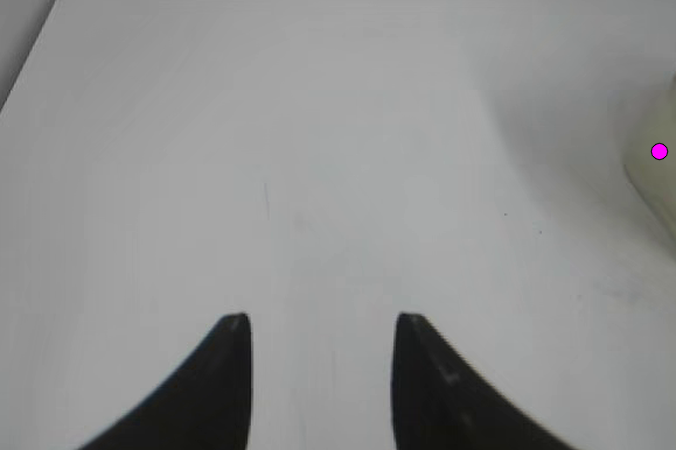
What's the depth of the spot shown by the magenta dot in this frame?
15.8 in.

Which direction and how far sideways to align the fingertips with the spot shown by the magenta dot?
Right: 9.4 in.

